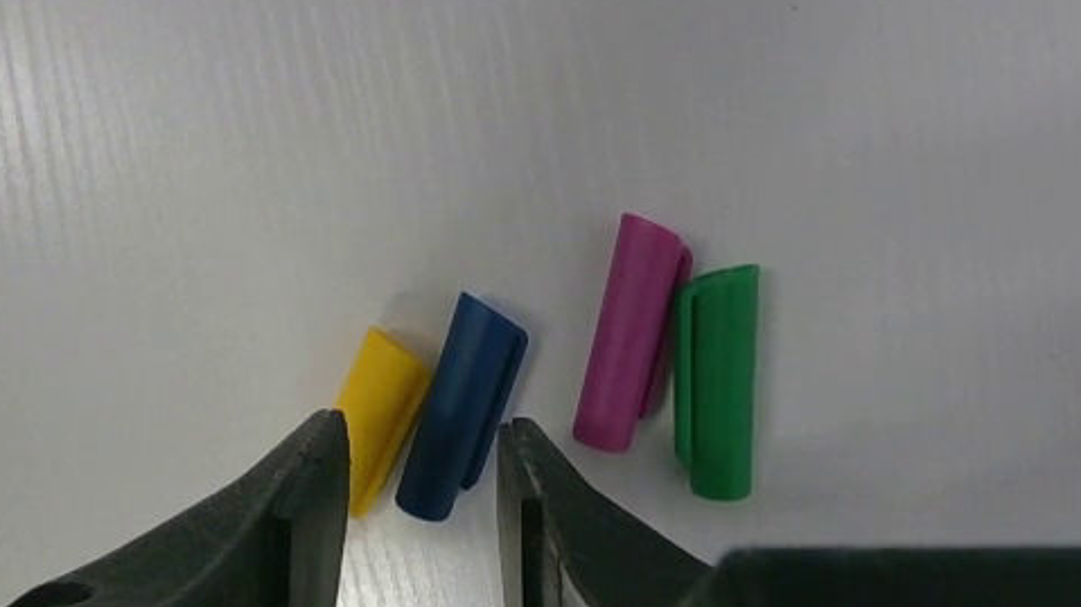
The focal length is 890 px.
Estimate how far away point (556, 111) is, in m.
0.161
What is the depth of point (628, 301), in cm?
15.6
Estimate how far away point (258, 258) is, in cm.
16.7
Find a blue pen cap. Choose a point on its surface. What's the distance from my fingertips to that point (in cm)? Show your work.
Where the fingertips would meet: at (438, 425), depth ≈ 14.9 cm
Blue pen cap: at (481, 353), depth ≈ 15.9 cm
Ahead = object depth - fingertip depth = 15.9 - 14.9 = 1.0 cm
Right of the fingertips ≈ 0.7 cm
Down from the fingertips ≈ -1.2 cm
Straight-line distance = sqrt(ahead^2 + right^2 + down^2) = sqrt(1.0^2 + 0.7^2 + (-1.2)^2) = 1.7 cm
